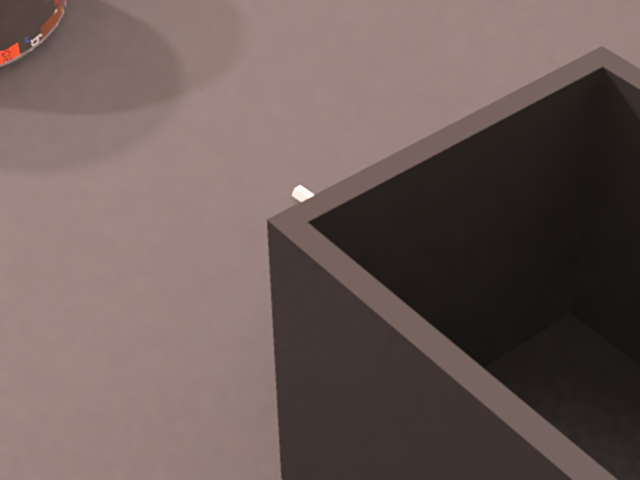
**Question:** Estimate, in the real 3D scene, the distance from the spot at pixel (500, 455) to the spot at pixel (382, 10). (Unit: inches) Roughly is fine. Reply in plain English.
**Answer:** Close to 10 in.

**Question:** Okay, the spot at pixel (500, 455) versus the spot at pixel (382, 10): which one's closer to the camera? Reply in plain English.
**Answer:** It looks like the spot at pixel (500, 455) is nearer.

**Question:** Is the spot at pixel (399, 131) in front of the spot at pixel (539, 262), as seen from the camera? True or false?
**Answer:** false

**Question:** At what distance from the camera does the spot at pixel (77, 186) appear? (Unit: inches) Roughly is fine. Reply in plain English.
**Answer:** Close to 17 in.

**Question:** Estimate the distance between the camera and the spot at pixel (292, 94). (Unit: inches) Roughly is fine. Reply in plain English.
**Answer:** It's 18 in away.

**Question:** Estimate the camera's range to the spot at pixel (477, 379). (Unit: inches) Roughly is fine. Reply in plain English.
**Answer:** 11 in or so.

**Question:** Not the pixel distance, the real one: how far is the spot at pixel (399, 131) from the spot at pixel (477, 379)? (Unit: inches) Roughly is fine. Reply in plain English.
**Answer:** I'd say 8 in.

